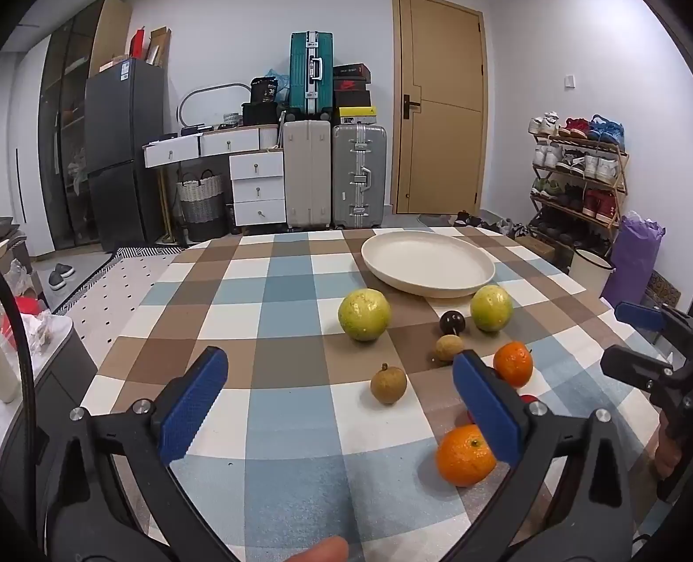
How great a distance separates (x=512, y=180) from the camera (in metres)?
1.91

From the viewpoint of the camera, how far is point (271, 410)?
0.601 ft

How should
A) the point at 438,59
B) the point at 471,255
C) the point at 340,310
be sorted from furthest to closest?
1. the point at 438,59
2. the point at 471,255
3. the point at 340,310

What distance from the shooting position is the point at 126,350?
0.21 meters

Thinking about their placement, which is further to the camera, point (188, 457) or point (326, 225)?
point (326, 225)

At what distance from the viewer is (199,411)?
76 millimetres

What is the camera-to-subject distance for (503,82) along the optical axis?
1.63 meters

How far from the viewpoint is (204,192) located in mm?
1524

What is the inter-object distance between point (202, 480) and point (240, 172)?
170.0 centimetres

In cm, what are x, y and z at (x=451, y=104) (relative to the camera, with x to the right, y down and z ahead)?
(94.1, -154.0, 188.1)

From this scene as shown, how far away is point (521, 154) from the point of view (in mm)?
1722

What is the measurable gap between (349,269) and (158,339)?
271mm

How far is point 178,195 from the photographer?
1661 millimetres

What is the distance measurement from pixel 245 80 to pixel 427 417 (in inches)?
89.12

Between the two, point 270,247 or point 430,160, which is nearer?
point 270,247

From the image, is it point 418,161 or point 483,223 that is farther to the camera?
point 418,161

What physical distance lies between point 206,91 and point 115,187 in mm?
1004

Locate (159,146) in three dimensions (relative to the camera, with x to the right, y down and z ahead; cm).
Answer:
(-120.3, -85.5, 126.7)

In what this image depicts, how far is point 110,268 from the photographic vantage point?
4.273 ft

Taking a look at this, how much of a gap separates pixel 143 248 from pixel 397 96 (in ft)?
7.55

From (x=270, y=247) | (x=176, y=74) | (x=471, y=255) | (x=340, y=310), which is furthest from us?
(x=176, y=74)

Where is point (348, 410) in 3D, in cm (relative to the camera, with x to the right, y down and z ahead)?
(0.2, 9.8, 18.8)

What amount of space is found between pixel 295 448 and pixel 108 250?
7.609 ft
